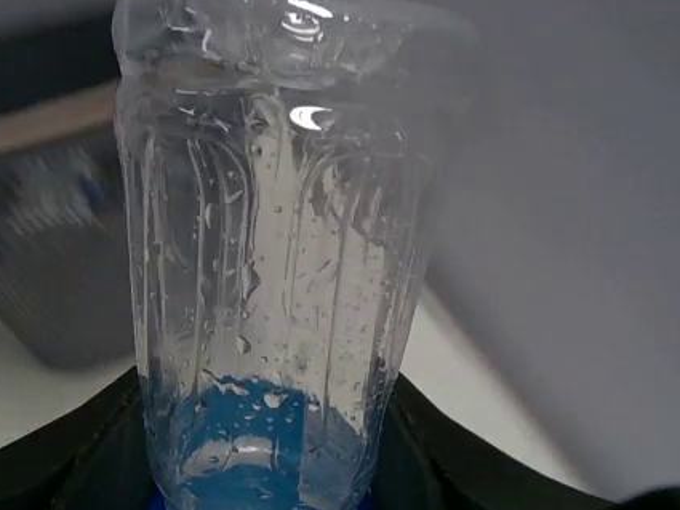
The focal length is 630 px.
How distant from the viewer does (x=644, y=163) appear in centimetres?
38.2

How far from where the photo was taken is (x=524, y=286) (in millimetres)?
514

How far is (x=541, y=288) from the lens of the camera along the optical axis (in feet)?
1.636

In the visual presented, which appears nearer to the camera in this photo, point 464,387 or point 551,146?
point 551,146

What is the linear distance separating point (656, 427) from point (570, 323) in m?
0.093

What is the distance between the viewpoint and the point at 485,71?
460mm

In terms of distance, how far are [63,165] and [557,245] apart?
0.337m

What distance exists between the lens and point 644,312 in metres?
0.423

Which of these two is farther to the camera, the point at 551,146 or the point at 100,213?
the point at 551,146

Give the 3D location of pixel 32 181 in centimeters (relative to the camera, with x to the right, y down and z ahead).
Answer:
(-16.3, -3.9, 32.5)

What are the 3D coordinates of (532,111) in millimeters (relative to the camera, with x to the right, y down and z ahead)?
(128, -96, 438)

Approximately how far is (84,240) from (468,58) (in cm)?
29.4

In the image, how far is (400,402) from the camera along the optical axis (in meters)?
0.113

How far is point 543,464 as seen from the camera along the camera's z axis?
54.4 cm

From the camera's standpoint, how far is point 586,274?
453 mm

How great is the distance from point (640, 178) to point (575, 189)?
50mm

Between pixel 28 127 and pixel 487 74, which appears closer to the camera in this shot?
pixel 28 127
